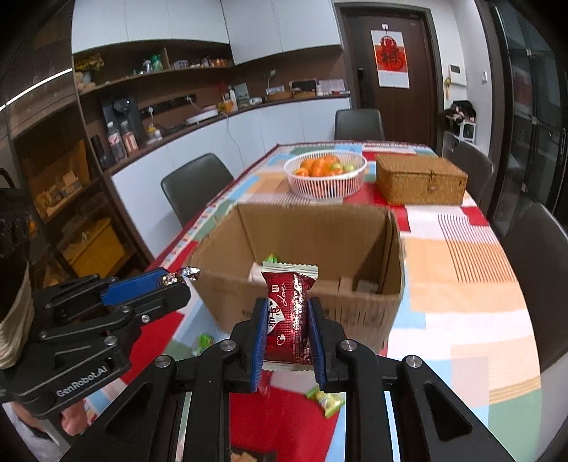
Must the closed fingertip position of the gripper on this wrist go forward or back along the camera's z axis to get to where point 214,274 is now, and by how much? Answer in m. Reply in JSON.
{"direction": "forward", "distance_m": 0.081}

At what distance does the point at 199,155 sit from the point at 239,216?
115.6cm

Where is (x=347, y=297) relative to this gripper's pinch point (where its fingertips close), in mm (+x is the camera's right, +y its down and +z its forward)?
(46, 5, 35)

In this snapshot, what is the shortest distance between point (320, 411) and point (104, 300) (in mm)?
256

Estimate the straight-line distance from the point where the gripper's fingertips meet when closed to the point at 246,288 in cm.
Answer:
8.3

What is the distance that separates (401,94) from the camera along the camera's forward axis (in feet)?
5.371

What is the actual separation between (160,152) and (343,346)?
1.255 m

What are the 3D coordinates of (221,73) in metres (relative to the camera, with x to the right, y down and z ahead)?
(-0.700, -1.820, 1.717)

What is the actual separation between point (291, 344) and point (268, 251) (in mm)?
276

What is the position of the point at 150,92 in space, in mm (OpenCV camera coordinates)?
(-1023, -1135, 1096)

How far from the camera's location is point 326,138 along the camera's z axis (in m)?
1.822

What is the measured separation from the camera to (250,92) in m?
1.931

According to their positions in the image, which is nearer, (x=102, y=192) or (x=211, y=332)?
(x=211, y=332)

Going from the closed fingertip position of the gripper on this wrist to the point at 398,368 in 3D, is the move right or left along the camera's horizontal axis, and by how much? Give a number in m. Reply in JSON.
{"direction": "right", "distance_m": 0.039}

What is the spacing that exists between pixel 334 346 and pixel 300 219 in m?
0.244

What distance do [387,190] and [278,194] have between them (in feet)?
1.060

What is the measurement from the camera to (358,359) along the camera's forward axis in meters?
0.065

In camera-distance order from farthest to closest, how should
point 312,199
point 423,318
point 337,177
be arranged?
point 312,199, point 337,177, point 423,318

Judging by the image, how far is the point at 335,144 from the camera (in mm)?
1034

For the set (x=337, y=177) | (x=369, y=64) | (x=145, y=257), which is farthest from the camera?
(x=369, y=64)

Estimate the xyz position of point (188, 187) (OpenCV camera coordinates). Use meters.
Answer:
(-0.441, -0.253, 0.882)

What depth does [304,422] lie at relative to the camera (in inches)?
7.87

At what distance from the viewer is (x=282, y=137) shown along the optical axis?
1935mm

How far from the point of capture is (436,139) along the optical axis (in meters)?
1.717

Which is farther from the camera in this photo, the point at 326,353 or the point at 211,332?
the point at 211,332

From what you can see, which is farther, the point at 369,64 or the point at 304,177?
the point at 369,64

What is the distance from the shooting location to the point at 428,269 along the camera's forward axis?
34.2cm
